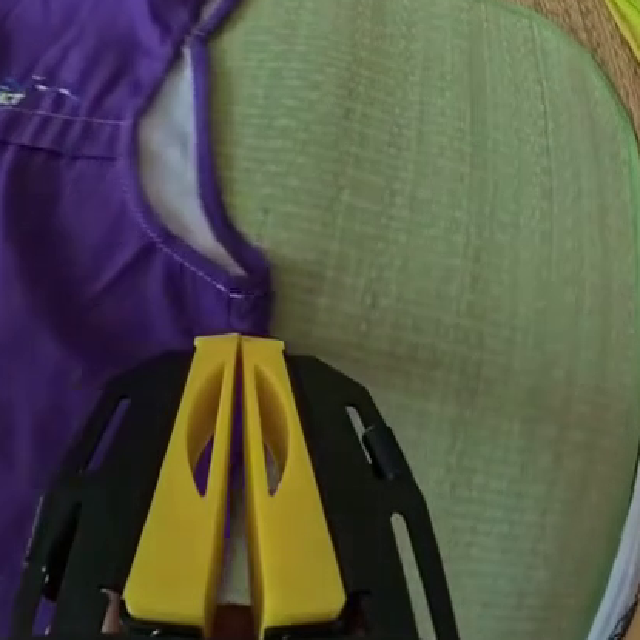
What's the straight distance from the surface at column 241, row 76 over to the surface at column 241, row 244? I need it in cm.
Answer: 9.9 cm.
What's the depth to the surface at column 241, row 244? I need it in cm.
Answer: 19.1 cm.
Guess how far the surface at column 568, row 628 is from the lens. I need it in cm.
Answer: 17.0 cm.
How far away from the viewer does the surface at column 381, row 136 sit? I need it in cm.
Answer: 21.1 cm.
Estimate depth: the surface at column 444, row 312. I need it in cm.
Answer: 19.6 cm.
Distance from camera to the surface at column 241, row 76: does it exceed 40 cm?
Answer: No.
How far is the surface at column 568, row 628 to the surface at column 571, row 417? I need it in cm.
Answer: 11.0 cm.
